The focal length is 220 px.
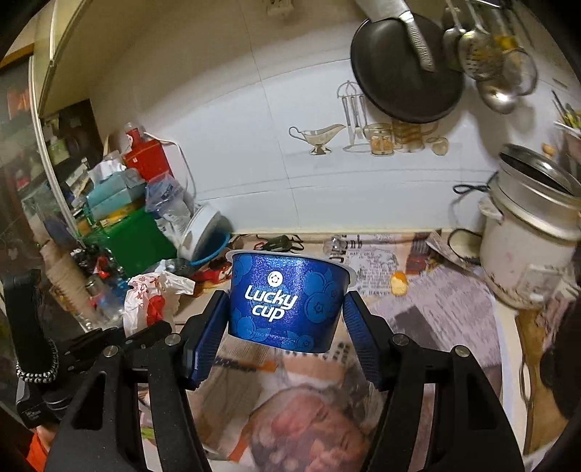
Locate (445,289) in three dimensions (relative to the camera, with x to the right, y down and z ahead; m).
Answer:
(0.336, 0.103, 0.368)

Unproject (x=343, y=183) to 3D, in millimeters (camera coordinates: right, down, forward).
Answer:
(141, -133, 508)

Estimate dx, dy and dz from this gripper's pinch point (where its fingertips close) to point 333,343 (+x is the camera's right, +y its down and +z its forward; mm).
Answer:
(86, 148, 232)

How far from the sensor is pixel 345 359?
0.328m

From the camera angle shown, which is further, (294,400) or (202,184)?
(202,184)

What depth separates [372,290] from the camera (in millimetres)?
437

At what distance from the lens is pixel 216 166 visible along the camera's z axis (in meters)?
0.604

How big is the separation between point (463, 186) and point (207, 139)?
67.3 centimetres

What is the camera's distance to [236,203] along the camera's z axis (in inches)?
25.96

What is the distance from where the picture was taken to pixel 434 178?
0.408 meters

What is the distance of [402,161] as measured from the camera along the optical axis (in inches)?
16.57

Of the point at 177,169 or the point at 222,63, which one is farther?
the point at 177,169

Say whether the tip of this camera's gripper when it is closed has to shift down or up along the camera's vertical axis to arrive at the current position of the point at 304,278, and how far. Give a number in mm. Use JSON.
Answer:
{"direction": "up", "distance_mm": 20}

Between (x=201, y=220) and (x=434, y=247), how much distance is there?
576mm

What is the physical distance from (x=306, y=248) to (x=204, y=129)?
44.1 centimetres

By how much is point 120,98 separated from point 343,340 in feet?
3.406

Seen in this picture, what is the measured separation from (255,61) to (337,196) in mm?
390

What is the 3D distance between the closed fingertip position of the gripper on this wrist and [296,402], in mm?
267

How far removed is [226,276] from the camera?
60.0cm

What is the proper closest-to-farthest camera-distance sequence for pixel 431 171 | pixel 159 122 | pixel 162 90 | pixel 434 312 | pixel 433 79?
pixel 433 79, pixel 434 312, pixel 431 171, pixel 162 90, pixel 159 122

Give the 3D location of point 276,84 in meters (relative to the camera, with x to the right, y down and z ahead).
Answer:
(-0.018, -0.348, 0.414)

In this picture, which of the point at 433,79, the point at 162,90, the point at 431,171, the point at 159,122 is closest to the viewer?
the point at 433,79

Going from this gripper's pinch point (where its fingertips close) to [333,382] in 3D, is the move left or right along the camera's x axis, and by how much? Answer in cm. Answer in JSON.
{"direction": "right", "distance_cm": 7.7}

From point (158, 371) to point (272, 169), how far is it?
1.792 feet

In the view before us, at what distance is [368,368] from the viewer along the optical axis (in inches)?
2.64

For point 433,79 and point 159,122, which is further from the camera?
point 159,122

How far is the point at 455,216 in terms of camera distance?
16.97 inches
